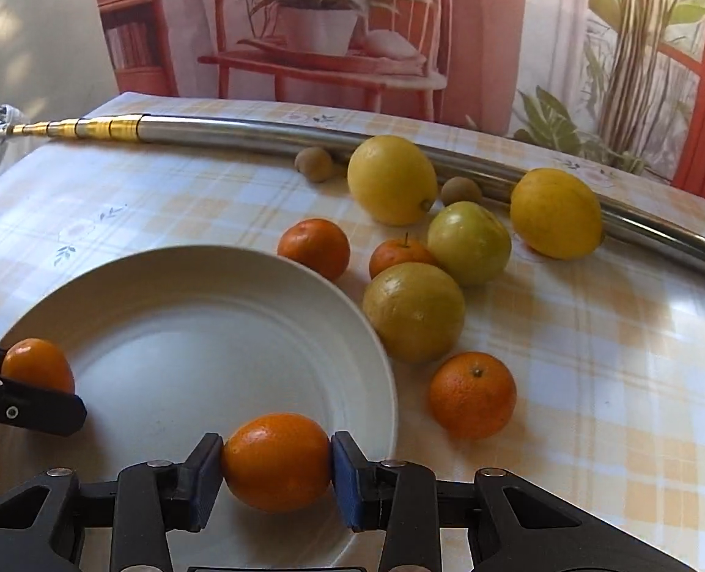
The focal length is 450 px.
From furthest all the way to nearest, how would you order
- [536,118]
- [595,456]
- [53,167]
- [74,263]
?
[536,118]
[53,167]
[74,263]
[595,456]

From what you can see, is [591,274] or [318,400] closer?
[318,400]

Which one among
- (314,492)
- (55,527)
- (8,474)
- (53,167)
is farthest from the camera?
(53,167)

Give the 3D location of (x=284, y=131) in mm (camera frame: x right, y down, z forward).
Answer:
(-52, -126, 357)

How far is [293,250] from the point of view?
0.244 meters

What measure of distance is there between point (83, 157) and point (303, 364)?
0.354m

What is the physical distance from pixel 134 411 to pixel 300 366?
0.081 m

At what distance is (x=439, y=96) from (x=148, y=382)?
0.671 meters

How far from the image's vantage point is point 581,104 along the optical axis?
0.609 meters

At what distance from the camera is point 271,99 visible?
82.6 cm

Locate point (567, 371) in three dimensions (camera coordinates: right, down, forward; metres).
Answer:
(0.116, 0.041, 0.222)

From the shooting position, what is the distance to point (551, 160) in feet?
1.336

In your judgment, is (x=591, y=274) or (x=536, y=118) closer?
(x=591, y=274)

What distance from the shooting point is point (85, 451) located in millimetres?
170

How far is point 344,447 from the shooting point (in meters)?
0.118

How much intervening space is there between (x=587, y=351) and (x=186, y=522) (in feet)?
0.734

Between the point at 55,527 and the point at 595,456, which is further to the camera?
the point at 595,456

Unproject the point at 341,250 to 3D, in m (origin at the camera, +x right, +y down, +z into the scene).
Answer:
(-0.006, -0.019, 0.247)

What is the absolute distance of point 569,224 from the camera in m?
0.257

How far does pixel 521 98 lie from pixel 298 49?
0.383m

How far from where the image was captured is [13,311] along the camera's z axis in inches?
9.40

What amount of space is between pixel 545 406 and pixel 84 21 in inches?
52.68

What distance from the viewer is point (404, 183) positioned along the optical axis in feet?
0.894
